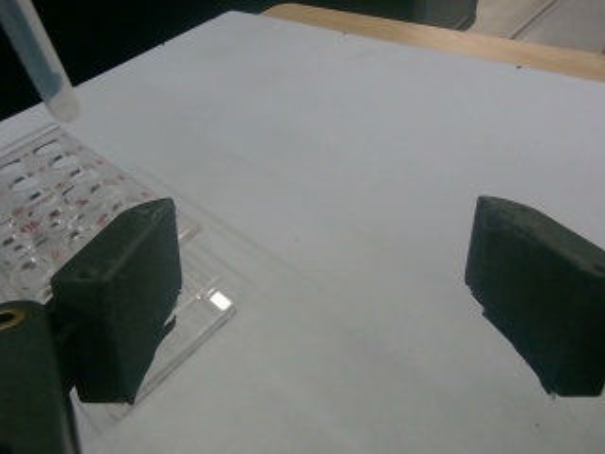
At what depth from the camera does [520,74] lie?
14.87 inches

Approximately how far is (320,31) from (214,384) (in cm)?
44.0

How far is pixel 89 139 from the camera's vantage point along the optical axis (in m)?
0.383

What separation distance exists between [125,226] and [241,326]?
151 millimetres

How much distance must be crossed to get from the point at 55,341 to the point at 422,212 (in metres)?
0.239

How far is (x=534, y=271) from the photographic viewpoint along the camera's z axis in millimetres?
78

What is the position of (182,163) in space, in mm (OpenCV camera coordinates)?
(-99, -52, 338)

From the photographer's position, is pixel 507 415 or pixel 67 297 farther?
pixel 507 415

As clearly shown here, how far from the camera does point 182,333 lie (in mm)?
224

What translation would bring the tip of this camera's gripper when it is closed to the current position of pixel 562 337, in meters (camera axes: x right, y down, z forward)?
(0.039, 0.013, -0.041)

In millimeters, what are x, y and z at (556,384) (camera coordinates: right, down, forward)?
(46, 29, 75)

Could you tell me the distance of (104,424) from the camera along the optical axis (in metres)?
0.194

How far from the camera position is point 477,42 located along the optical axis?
47.4 centimetres

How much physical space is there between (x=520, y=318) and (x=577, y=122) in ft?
1.010

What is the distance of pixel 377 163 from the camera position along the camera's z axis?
0.310m

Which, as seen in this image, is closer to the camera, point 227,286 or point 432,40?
point 227,286

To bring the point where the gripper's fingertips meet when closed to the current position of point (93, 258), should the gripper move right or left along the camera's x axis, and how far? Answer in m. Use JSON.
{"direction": "left", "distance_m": 0.044}

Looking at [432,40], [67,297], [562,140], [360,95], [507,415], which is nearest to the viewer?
[67,297]

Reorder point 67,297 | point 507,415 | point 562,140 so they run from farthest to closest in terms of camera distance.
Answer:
point 562,140 → point 507,415 → point 67,297

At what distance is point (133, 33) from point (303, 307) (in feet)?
2.341

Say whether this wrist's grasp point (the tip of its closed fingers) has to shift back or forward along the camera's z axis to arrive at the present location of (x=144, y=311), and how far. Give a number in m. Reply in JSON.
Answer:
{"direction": "back", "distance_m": 0.034}

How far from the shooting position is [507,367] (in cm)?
19.4

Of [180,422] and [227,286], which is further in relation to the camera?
[227,286]

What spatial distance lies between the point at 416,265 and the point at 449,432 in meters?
0.091

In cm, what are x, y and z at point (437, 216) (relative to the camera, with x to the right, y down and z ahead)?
(8.7, -0.7, 26.6)

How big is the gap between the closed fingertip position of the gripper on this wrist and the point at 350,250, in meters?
0.144

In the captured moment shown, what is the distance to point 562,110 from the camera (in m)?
0.333
